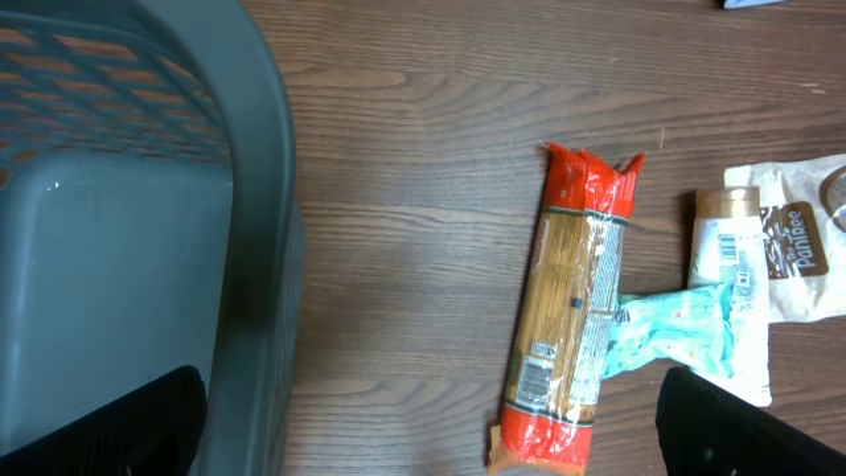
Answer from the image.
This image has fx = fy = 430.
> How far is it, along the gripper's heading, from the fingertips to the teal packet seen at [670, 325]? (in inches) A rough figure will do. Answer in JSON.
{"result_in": 10}
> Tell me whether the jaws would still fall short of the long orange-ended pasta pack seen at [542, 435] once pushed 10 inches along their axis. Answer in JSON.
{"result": false}
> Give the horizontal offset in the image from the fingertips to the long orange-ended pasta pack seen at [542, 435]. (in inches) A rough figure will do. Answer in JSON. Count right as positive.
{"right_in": 4}
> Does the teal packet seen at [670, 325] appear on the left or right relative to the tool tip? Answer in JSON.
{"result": "right"}
